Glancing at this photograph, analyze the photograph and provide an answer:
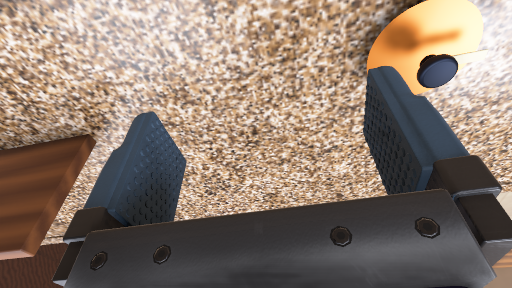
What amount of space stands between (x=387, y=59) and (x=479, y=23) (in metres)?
0.089

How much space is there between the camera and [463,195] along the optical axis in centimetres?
6.6

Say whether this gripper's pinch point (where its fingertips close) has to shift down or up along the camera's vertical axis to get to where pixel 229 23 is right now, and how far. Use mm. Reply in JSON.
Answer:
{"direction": "up", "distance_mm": 121}

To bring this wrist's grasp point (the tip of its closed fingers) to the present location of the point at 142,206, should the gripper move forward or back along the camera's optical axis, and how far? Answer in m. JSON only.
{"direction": "back", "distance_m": 0.026}

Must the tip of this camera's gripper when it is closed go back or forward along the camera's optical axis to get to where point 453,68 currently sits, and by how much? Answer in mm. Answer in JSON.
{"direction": "forward", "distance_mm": 132}

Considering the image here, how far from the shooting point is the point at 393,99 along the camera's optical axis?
0.310 feet

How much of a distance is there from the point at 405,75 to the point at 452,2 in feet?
0.267

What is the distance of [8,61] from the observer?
1.068ft

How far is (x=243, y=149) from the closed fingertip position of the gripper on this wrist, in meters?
0.315

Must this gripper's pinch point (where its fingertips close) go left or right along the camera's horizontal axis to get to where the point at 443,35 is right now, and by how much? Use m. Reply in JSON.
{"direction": "right", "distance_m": 0.193}

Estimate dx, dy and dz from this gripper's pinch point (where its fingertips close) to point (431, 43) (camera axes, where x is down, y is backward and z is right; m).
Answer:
(-0.097, -0.157, 0.184)

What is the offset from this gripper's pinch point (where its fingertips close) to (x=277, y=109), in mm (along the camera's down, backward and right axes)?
(-38, -251, 27)

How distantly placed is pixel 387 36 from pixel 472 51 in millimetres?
101

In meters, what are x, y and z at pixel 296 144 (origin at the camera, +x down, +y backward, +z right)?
(0.001, -0.436, 0.066)

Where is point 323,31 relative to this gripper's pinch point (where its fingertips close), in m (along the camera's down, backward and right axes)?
(-0.115, -0.170, 0.072)

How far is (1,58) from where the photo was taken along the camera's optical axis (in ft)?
1.058

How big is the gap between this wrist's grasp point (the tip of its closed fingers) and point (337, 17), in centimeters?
21.9

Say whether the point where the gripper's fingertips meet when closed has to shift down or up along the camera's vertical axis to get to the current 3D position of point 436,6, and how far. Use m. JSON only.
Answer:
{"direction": "up", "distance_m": 0.122}

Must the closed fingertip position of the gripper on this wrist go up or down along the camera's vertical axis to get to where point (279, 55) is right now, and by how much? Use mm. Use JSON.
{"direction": "up", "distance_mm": 95}

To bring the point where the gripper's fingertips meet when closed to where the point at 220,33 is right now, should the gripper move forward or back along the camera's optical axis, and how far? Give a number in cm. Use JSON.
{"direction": "forward", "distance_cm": 17.1}
